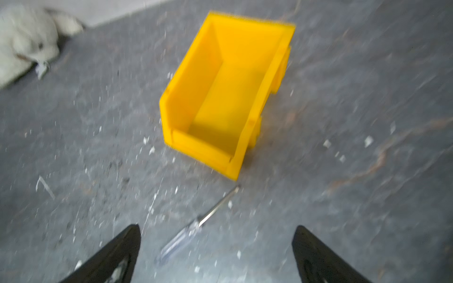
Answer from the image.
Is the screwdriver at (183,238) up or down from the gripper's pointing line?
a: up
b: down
b: down
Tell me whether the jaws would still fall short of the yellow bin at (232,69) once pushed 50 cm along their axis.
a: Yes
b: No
b: No
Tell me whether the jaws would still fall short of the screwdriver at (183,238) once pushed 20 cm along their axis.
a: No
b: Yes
a: No
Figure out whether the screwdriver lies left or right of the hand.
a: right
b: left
b: left
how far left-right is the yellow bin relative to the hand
1.5 cm to the right
